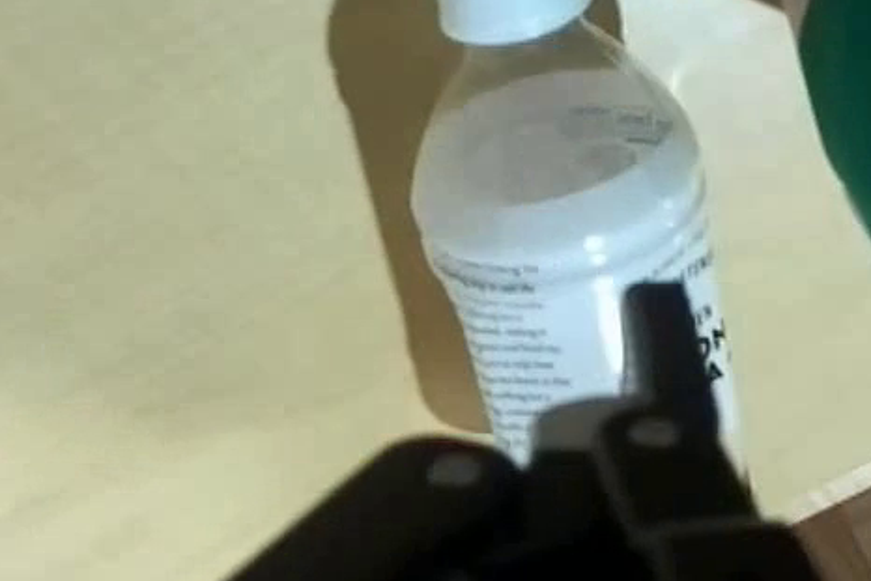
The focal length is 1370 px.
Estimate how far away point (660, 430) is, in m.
0.127
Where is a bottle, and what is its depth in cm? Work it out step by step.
Position in the image: (557, 176)
Edges: (414, 189), (697, 148)
Size in pixels = √((697 - 414)² + (189 - 148)²) = 286 px
Actual size ≈ 5.8 cm
Distance = focal length × actual size / size in pixels = 1370 × 5.8 / 286 = 27.8 cm
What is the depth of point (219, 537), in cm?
43.6
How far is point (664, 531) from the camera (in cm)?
10.5
